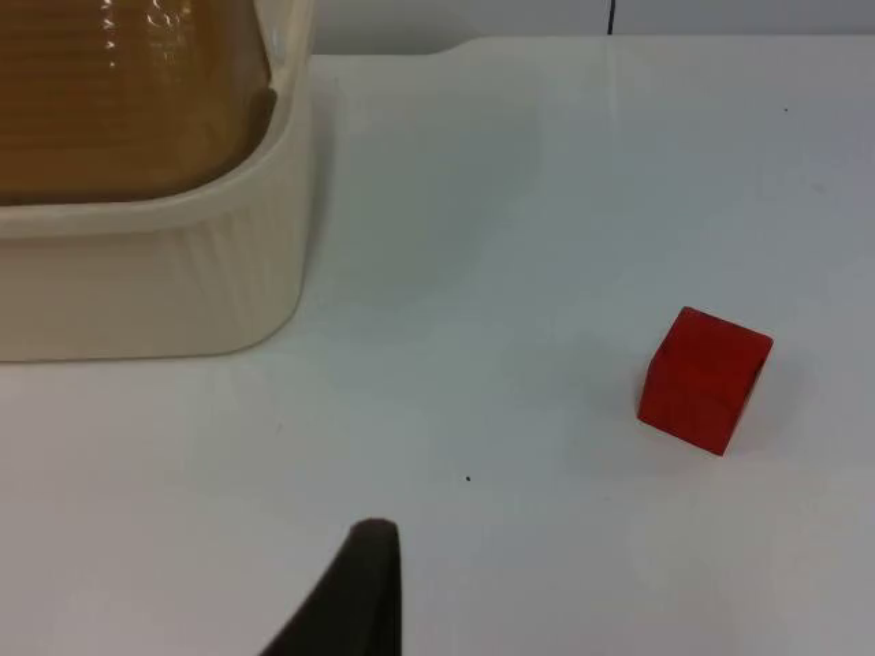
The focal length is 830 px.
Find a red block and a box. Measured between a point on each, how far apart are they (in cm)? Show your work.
Red block: pixel (704, 379), depth ≈ 41.9 cm
Box: pixel (152, 274), depth ≈ 43.9 cm
Gap in the image plane ≈ 28.9 cm
Depth gap = 43.9 - 41.9 = 2.0 cm
Distance = sqrt(gap in the image plane^2 + depth gap^2) = sqrt(28.9^2 + 2.0^2) = 29.0 cm
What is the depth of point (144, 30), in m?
0.41
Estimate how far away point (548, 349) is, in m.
0.50
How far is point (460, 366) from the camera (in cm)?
49.3
